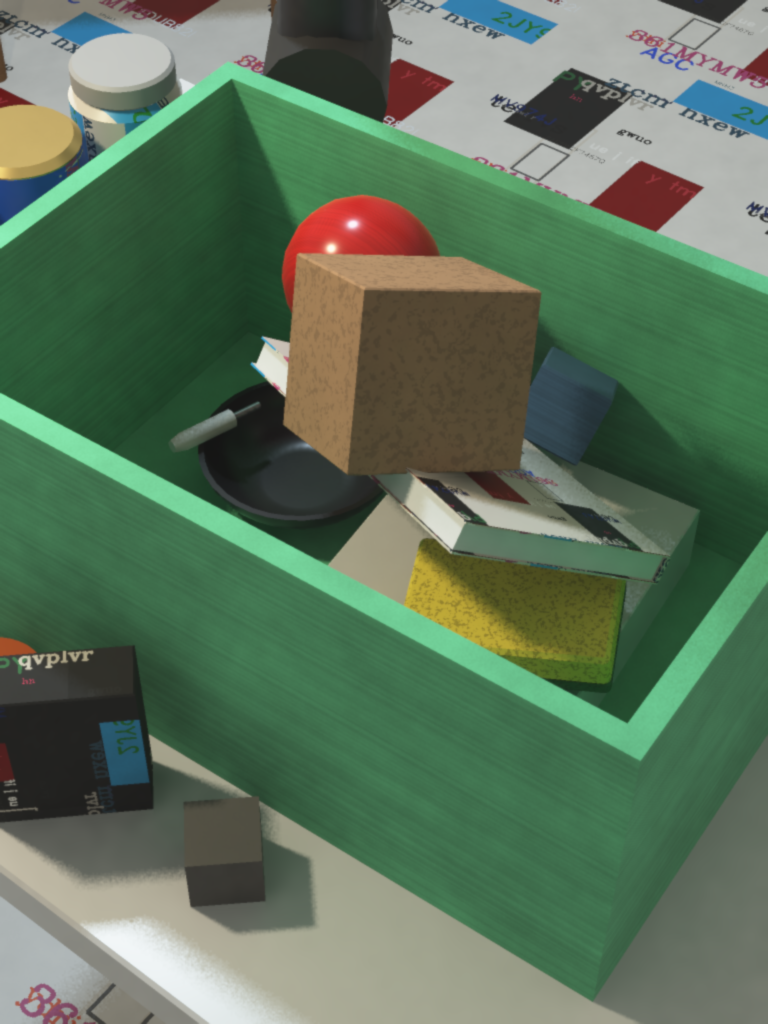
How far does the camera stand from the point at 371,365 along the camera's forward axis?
0.673 m

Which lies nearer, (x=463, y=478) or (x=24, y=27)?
(x=463, y=478)

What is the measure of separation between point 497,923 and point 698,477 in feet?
0.834

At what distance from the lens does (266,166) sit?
88.7 centimetres

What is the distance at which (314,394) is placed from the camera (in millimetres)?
713

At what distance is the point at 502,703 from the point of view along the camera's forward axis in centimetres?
60.6

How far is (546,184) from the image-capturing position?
2111 millimetres

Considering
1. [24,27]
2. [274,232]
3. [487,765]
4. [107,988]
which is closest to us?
[487,765]

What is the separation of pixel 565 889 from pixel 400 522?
22.6 centimetres

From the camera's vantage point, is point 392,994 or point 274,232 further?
point 274,232

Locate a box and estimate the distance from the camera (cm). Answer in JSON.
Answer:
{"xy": [410, 363], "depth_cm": 68.0}

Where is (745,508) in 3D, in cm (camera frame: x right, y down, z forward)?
(17.6, -0.2, 83.7)

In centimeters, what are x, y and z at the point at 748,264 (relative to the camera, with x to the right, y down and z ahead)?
(42.6, -29.0, 200.6)

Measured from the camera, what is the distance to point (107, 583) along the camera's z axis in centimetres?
72.5

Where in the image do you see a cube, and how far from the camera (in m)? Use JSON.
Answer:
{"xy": [567, 405], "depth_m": 0.805}

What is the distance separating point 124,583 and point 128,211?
21.4cm

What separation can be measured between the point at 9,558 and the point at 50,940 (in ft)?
2.363

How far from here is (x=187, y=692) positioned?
74.4cm

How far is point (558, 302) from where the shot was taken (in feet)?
2.706
